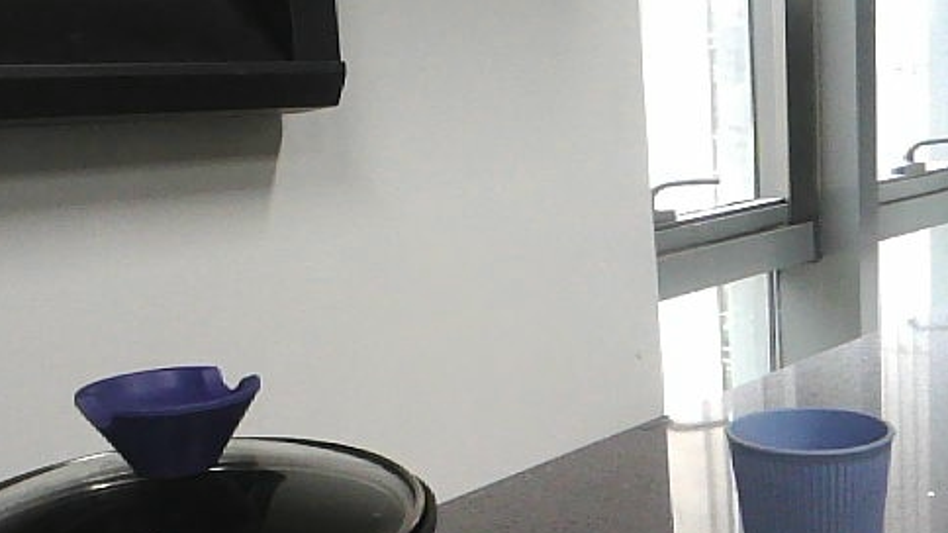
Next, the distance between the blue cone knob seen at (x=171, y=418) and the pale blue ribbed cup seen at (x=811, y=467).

Approx. 31.9 cm

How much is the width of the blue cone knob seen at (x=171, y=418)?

Approx. 4.6 cm

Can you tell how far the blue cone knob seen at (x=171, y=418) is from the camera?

Approx. 30.0 cm

